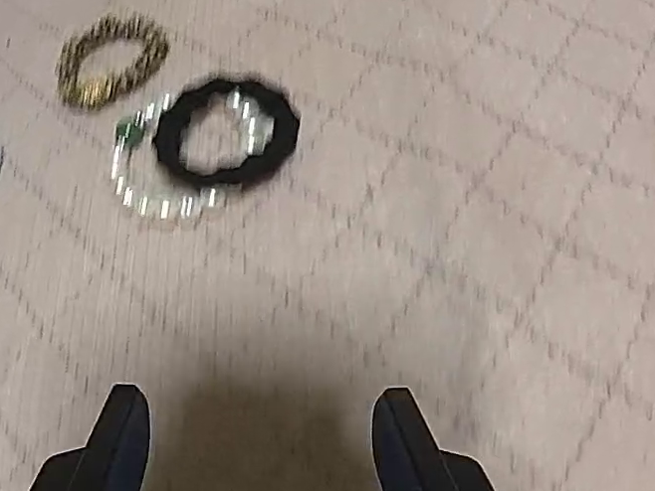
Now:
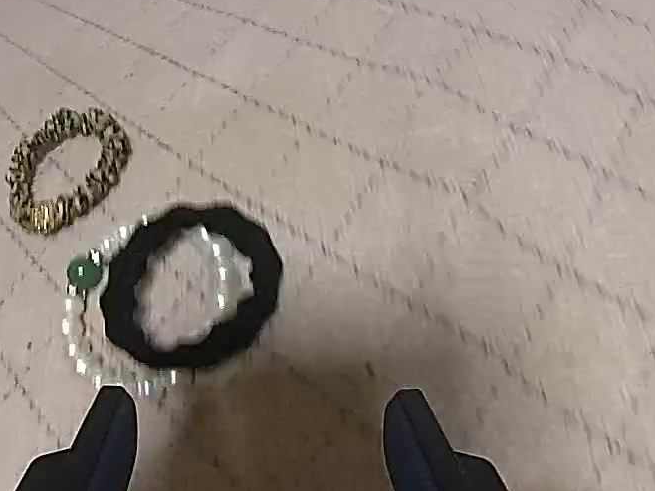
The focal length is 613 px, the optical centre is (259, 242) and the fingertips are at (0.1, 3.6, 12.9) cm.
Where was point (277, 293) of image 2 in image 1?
[296, 138]
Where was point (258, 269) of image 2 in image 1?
[280, 123]
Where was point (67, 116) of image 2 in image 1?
[112, 23]
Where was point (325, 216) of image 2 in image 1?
[333, 88]
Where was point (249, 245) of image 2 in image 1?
[272, 108]
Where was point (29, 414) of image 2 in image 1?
[74, 244]
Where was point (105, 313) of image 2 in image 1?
[153, 147]
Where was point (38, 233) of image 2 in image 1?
[83, 109]
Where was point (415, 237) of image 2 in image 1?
[403, 102]
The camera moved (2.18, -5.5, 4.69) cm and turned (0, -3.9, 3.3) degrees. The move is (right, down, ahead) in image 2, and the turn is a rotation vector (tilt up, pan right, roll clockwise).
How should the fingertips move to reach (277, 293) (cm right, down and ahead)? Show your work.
Match in image 1: (296, 138)
Lens distortion: small
Corrected for the turn = (296, 138) rotated by (0, 3.9, -3.3) degrees = (332, 134)
Parallax in y = 134 − 293 = -159 px
Pixels from centre = 134 − 242 = -108 px
Depth = (focal length × move down − pixels from centre × move ahead) ÷ parallax = (613 × (-5.5) − (-108) × 4.69) ÷ (-159) = (-3371.5 − (-506.52)) ÷ (-159) = -2864.98 ÷ (-159) = 18.0 cm
Right of the camera = (x − centre x) × depth ÷ focal length = (277 − 259) × 18.0 ÷ 613 = 0.5 cm
Down from the camera = (y − centre y) × depth ÷ focal length = (293 − 242) × 18.0 ÷ 613 = 1.5 cm
Offset = (right, down, depth) − fingertips = (0.5, 1.5, 18.0) − (0.1, 3.6, 12.9) = (0.4, -2.1, 5.1) cm
Between the fingers? no
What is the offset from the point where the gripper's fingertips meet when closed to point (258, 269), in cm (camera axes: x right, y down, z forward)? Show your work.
Match in image 1: (280, 123)
Lens distortion: small
Corrected for the turn = (280, 123) rotated by (0, 3.9, -3.3) degrees = (315, 120)
Parallax in y = 120 − 269 = -149 px
Pixels from centre = 120 − 242 = -122 px
Depth = (focal length × move down − pixels from centre × move ahead) ÷ parallax = (613 × (-5.5) − (-122) × 4.69) ÷ (-149) = (-3371.5 − (-572.18)) ÷ (-149) = -2799.32 ÷ (-149) = 18.8 cm
Right of the camera = (x − centre x) × depth ÷ focal length = (258 − 259) × 18.8 ÷ 613 = 0.0 cm
Down from the camera = (y − centre y) × depth ÷ focal length = (269 − 242) × 18.8 ÷ 613 = 0.8 cm
Offset = (right, down, depth) − fingertips = (0.0, 0.8, 18.8) − (0.1, 3.6, 12.9) = (-0.1, -2.8, 5.9) cm
Between the fingers? no
